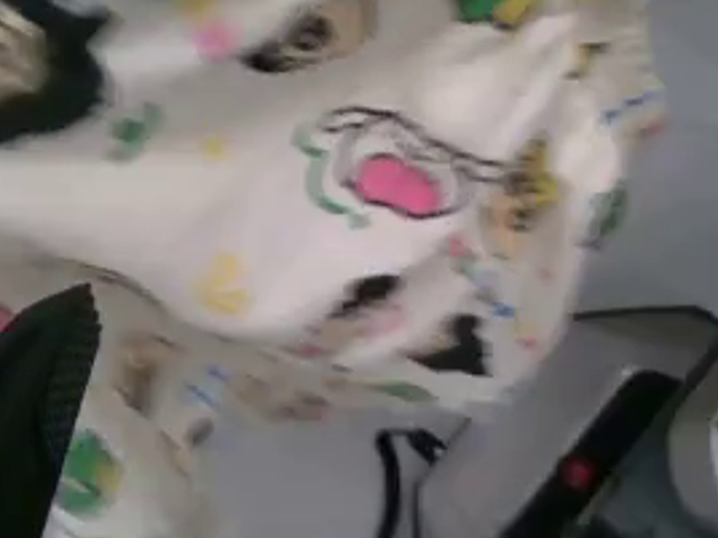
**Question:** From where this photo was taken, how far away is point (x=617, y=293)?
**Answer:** 1.216 metres.

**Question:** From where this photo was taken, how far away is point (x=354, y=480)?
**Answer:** 1.155 metres.

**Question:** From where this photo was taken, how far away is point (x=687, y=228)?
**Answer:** 1.233 metres.

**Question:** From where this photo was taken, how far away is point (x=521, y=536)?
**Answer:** 0.857 metres.

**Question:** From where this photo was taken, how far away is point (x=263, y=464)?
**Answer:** 1.186 metres.

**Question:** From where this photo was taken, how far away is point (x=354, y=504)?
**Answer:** 1.141 metres.

